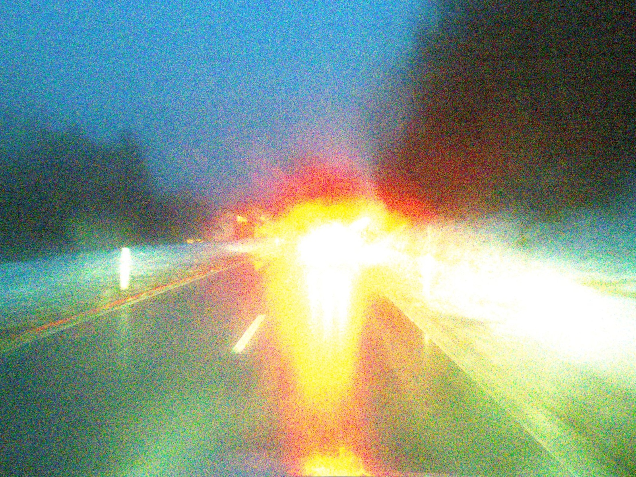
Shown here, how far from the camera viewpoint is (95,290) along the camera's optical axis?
15214mm

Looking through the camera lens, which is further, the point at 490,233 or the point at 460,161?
the point at 460,161

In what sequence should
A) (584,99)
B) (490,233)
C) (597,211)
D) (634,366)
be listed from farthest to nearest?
1. (490,233)
2. (584,99)
3. (597,211)
4. (634,366)

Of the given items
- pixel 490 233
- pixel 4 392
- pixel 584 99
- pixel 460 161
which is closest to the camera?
pixel 4 392

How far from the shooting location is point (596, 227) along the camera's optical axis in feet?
42.1

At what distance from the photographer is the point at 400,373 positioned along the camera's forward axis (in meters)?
7.28

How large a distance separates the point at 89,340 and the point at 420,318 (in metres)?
5.58

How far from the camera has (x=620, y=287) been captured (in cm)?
921

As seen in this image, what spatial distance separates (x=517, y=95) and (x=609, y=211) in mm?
6956

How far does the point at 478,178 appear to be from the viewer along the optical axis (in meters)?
24.3

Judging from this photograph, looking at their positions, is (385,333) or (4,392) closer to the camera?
(4,392)

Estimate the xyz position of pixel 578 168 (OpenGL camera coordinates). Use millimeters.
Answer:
(6912, 1768, -16853)

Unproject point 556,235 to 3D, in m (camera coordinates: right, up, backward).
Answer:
(5.20, 0.06, -13.85)

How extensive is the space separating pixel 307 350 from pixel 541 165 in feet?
41.1

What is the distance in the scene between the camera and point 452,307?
14137 mm

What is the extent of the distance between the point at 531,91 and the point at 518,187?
9.69 ft

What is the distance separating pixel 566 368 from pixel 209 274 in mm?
16164

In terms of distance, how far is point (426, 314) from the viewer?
12.4 metres

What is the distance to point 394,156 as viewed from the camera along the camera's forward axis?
49.7 meters

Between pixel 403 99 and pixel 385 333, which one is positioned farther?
pixel 403 99

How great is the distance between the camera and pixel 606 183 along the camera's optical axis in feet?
46.6

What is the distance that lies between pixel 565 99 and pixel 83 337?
1279 centimetres

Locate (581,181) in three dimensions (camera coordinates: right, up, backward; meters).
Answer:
(6.48, 1.33, -15.59)
